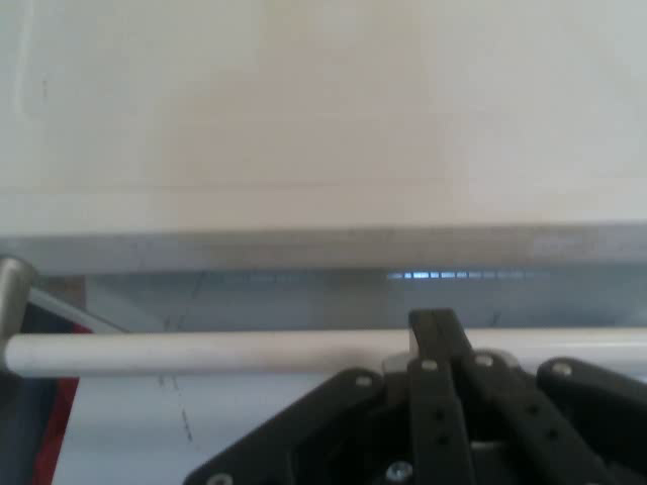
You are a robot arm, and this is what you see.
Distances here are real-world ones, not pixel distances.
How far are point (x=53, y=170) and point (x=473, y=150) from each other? 18.7 centimeters
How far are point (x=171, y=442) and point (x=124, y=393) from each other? 6.0 centimeters
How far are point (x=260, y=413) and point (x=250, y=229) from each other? 30.5 centimeters
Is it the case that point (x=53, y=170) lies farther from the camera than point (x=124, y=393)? no
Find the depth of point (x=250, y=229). 26.6 centimeters
